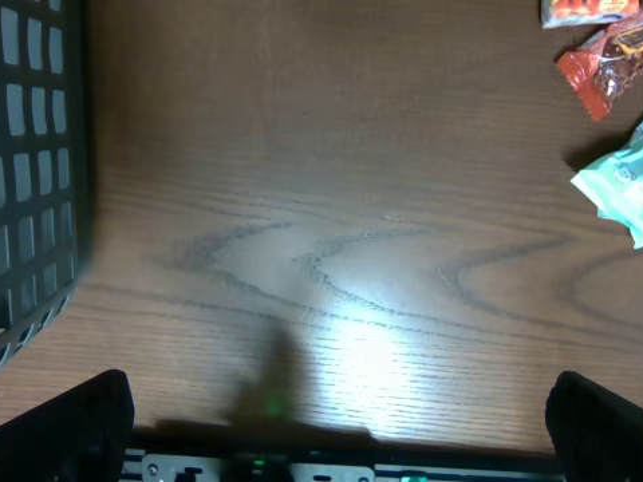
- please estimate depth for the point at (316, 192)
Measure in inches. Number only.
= 13.3
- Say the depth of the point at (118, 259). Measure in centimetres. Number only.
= 36.3
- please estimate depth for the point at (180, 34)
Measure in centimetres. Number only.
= 31.6
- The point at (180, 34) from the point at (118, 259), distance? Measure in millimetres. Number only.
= 182
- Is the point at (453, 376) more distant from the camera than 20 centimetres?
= yes
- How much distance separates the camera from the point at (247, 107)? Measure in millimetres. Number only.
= 326
